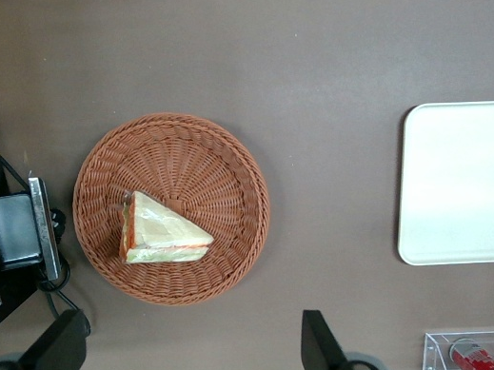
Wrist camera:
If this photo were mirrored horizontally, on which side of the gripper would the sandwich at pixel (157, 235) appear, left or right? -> Right
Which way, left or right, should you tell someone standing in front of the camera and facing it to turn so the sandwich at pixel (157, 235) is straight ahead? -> Right
